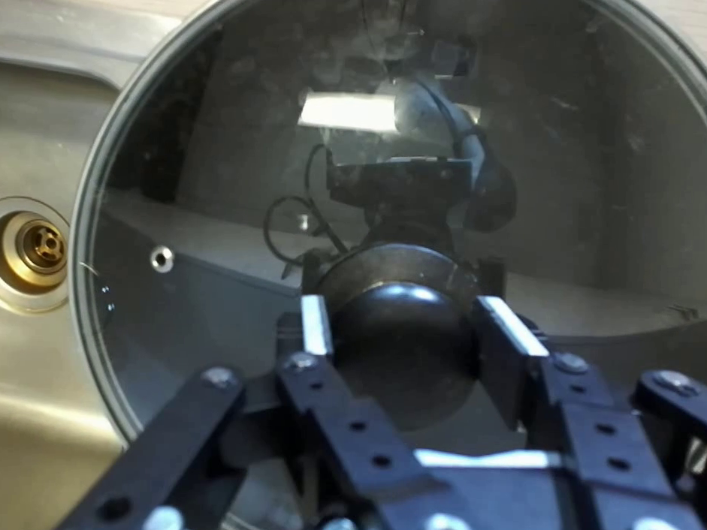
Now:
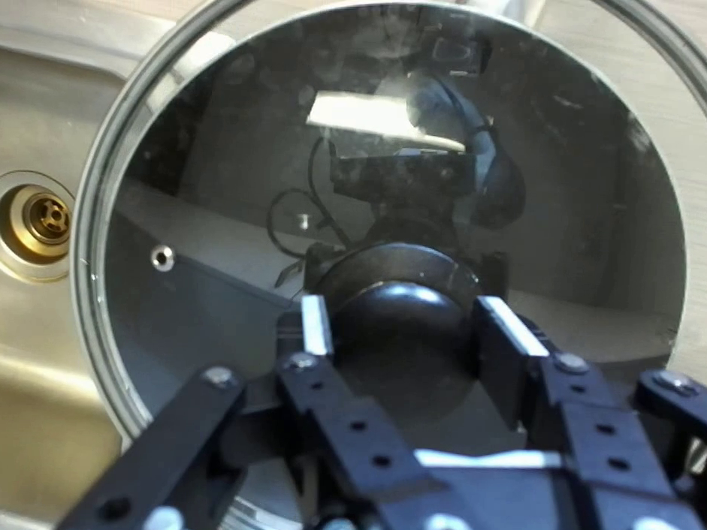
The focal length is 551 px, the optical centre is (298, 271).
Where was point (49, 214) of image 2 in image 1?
[44, 242]
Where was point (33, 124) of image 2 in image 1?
[23, 148]
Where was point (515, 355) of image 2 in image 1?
on the gripper
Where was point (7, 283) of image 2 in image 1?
[1, 316]
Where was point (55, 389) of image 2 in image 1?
[53, 427]
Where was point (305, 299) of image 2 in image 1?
moved
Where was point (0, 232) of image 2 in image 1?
out of view
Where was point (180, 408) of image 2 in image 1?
on the gripper
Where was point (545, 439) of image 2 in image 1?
on the gripper
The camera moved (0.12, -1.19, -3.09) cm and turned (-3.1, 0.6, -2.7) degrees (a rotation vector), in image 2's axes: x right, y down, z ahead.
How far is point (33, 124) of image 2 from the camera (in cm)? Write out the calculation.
Same point in image 1: (23, 148)
Lens distortion: small
With the camera's turn undone = (23, 148) rotated by (3.1, -0.6, 2.7) degrees = (19, 102)
Shift in y = 102 - 124 = -22 px
Pixels from centre = 102 - 271 = -169 px
Depth = (focal length * move down - pixels from centre * move ahead) / shift = (551 * (-1.19) - (-169) * (-3.09)) / (-22) = (-655.69 - 522.21) / (-22) = -1177.9 / (-22) = 53.5 cm
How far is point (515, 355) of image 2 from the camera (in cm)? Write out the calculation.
Same point in image 1: it moves with the camera, so can't triangulate
Estimated depth: about 13.5 cm
